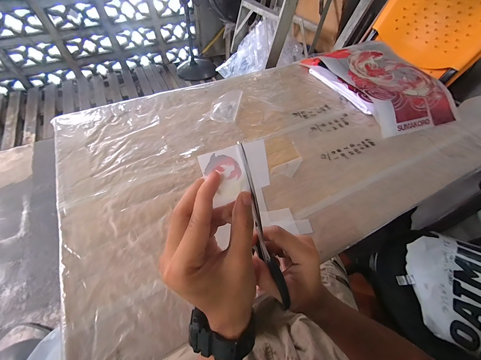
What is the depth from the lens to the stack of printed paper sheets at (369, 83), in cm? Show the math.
Edge pixels: (300, 61), (456, 118)
True size across the view ≈ 48.5 cm
Size in the image = √((456 − 300)² + (118 − 61)²) = 166 px
Focal length ≈ 200 px
Depth = focal length × true size / size in the image = 200 × 48.5 / 166 = 58.4 cm
